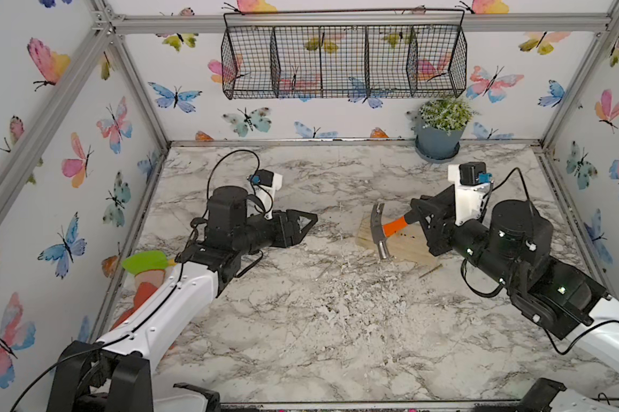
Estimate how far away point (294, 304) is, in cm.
91.8
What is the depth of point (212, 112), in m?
1.200
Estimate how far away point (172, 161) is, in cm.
119.6
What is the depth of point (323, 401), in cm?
79.1
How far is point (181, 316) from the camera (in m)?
0.518
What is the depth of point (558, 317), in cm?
49.1
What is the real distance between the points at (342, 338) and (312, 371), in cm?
9.0
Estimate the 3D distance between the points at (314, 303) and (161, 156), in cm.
70.6
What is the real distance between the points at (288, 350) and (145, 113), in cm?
76.5
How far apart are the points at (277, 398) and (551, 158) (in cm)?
104.6
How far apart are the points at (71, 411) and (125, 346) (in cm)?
7.3
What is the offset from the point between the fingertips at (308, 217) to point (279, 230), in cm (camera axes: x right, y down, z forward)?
-4.7, 1.4, -9.4
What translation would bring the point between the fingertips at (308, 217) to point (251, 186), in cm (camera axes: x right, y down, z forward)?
-9.7, -6.5, -9.3
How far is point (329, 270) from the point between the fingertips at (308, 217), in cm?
20.3
